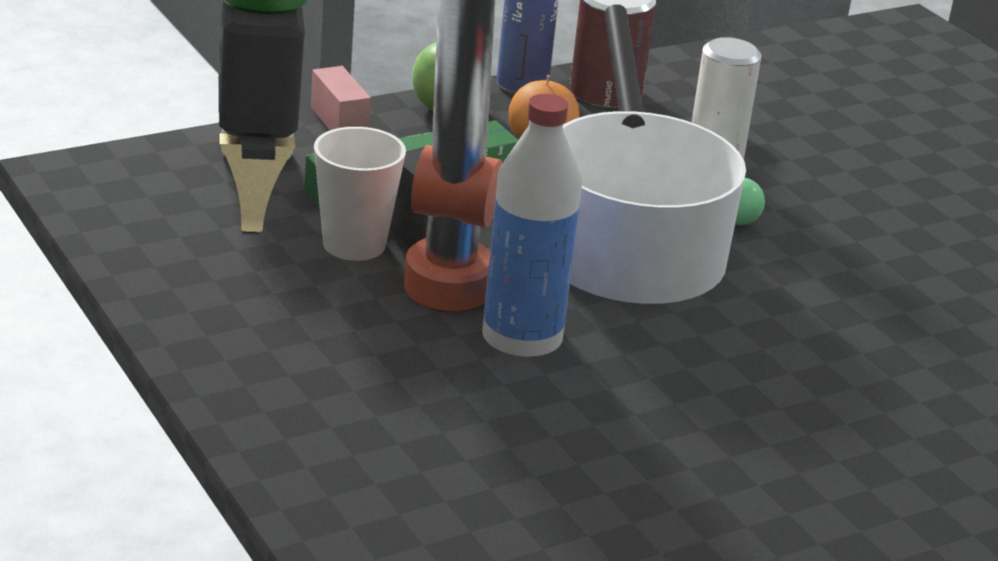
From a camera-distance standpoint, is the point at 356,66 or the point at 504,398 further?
the point at 356,66

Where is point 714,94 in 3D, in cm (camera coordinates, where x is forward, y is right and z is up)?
(182.9, 19.5, 16.8)

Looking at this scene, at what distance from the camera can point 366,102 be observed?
189.1 cm

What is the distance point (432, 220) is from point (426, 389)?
0.154m

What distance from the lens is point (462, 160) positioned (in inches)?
62.73

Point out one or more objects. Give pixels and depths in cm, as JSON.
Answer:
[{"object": "can", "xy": [727, 89], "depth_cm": 182.2}]

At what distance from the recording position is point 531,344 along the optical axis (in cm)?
160.9

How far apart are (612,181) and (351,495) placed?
19.45 inches

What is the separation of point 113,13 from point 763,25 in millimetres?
1257

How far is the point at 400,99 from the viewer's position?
6.500ft

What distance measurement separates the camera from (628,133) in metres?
1.797

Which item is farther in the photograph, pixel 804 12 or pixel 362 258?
pixel 804 12

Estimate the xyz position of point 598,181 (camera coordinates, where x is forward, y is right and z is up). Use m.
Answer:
(1.815, 0.089, 0.089)

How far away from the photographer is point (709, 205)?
5.456 ft

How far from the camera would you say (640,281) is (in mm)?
1686

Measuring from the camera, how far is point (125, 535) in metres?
2.588

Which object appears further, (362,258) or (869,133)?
(869,133)

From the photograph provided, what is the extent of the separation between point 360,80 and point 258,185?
2712 millimetres
